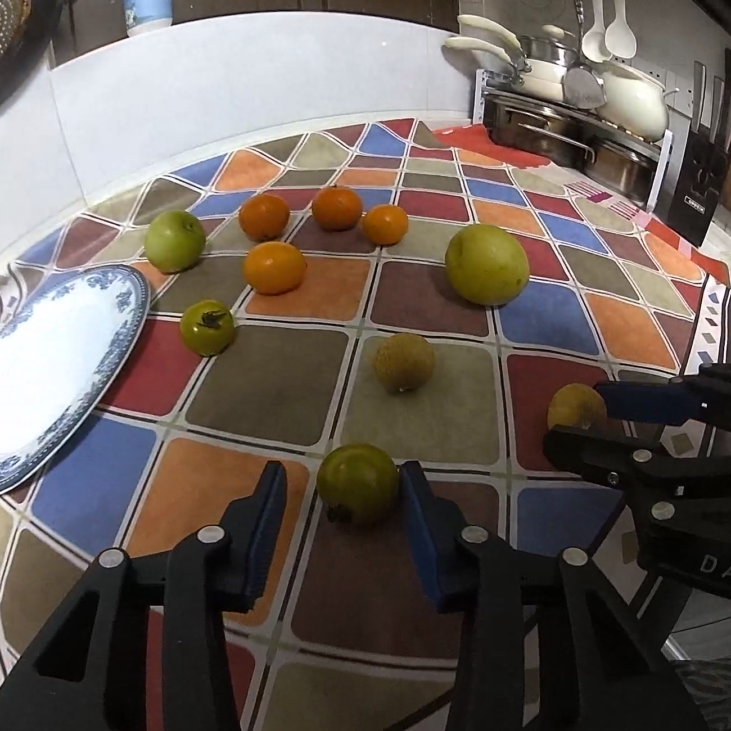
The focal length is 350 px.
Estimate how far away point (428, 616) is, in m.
0.096
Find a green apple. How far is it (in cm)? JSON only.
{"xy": [175, 241], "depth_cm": 21.4}
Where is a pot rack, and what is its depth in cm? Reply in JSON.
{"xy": [571, 134], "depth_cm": 41.8}
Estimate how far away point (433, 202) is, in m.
0.301
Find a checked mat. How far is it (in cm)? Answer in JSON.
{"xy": [266, 387], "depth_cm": 16.3}
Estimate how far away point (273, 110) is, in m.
0.362
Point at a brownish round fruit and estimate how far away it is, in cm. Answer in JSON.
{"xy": [403, 361], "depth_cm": 14.5}
